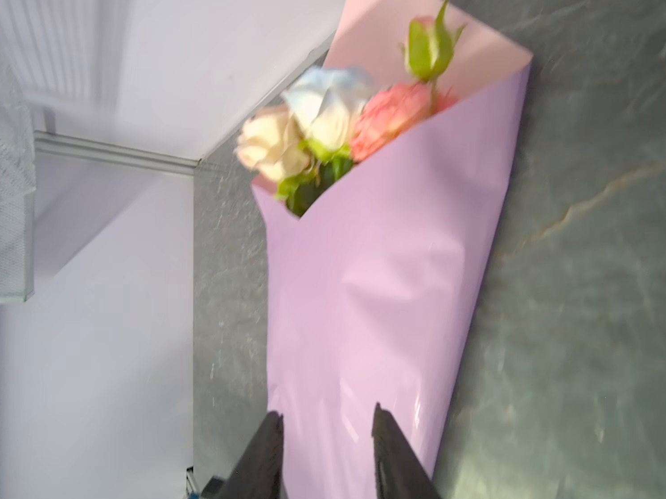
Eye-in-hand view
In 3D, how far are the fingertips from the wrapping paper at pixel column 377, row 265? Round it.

0.12 m

